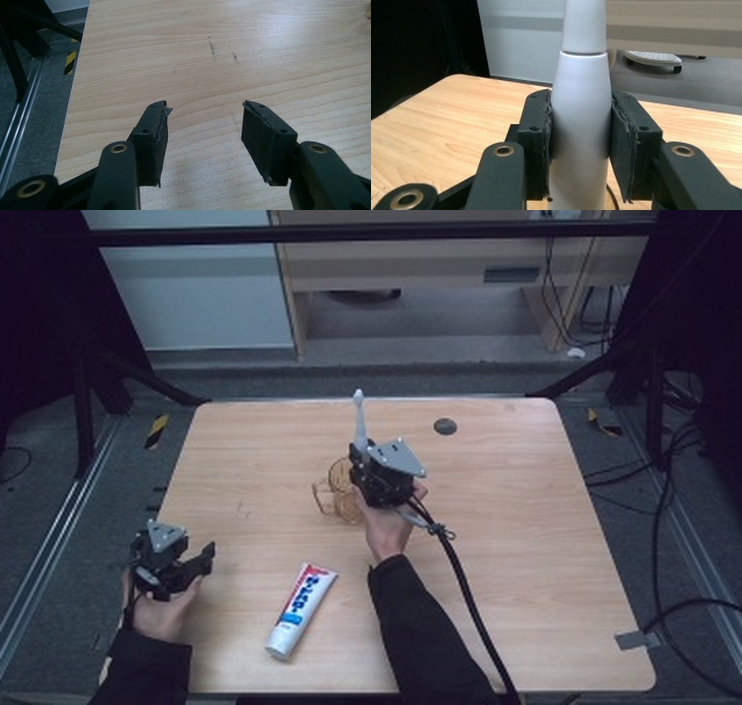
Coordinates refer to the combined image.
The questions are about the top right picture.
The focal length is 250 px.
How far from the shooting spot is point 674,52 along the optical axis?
3.913ft

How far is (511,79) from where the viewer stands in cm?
161.7

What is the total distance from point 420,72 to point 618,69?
1.210m

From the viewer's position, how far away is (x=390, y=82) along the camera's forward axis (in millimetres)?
1173

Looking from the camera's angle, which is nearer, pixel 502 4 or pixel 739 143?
pixel 739 143

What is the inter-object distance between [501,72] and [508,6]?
425 mm

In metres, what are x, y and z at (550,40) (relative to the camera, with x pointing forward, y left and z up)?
(1.375, 0.035, 0.358)

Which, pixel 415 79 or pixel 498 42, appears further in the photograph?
pixel 498 42

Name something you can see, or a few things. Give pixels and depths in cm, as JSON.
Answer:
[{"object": "white electric toothbrush", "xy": [579, 72], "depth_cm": 8.5}]

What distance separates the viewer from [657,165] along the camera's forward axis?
73mm

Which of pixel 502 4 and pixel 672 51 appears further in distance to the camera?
pixel 502 4

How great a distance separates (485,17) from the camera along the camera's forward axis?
144.2 centimetres

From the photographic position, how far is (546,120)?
0.084 meters

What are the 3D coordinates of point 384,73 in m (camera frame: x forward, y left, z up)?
(1.139, 0.786, 0.143)

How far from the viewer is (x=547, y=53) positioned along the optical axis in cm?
142.8

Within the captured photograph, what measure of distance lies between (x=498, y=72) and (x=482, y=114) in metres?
1.271

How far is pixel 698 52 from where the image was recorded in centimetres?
115.0

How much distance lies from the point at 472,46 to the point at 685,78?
127.9 centimetres
